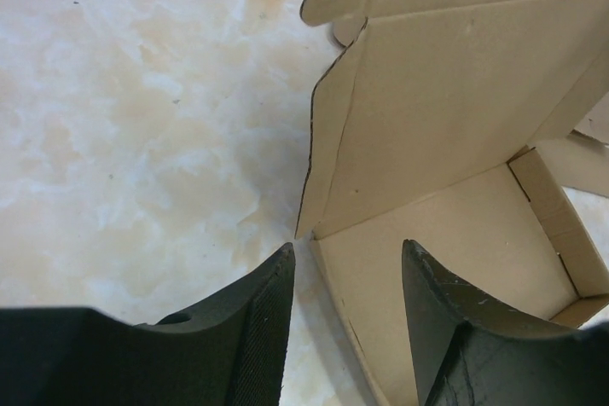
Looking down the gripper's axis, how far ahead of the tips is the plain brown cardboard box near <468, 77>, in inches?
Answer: About 3.1 inches
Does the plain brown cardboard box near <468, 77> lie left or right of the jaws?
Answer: Right
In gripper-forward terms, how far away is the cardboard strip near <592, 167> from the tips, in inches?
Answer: About 7.2 inches
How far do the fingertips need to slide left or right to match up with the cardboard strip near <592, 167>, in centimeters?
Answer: 24.3 centimeters to the right
